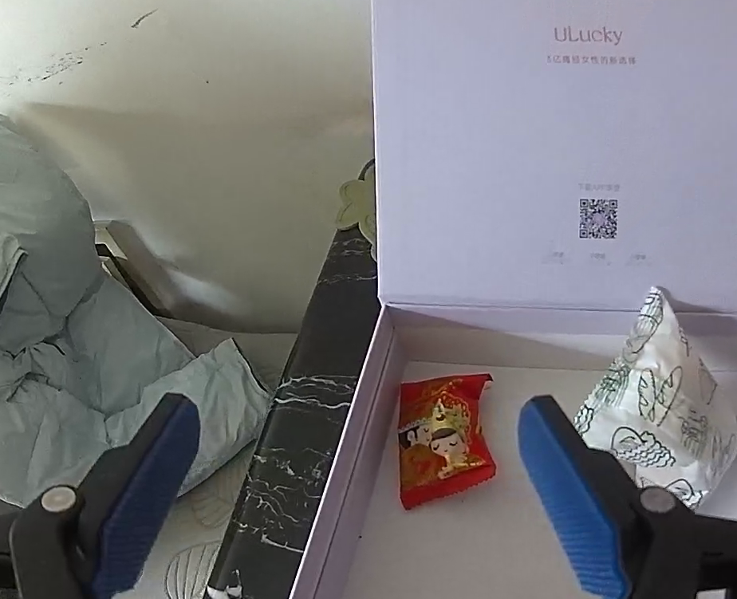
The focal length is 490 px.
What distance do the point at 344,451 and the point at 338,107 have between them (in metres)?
0.344

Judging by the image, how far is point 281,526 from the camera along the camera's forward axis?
25.3 cm

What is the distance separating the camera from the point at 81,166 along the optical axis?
597mm

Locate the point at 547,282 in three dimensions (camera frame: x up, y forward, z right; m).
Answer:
(0.007, 0.230, 0.088)

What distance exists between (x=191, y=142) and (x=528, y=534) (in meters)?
0.517

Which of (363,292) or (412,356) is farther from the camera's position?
(363,292)

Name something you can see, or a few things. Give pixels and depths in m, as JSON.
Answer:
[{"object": "red snack packet", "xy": [444, 443], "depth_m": 0.232}, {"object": "white bread-print packet", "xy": [664, 407], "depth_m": 0.179}, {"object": "black marble worktop", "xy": [289, 431], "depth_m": 0.293}, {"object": "white gift box", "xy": [344, 558], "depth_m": 0.219}]

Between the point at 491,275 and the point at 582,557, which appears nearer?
the point at 582,557

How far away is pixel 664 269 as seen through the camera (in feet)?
0.681

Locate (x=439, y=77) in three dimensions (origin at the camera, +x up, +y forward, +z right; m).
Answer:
(0.110, 0.225, 0.036)

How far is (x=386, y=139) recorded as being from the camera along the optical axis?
0.241 m

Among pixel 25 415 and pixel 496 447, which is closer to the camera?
pixel 496 447

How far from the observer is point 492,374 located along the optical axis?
0.279 meters

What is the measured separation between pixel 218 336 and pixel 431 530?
0.586 m

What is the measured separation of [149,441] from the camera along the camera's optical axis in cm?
8.6

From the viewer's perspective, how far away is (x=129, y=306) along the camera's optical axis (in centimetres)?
69.8

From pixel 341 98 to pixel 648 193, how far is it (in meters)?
0.319

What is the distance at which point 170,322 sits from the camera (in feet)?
2.507
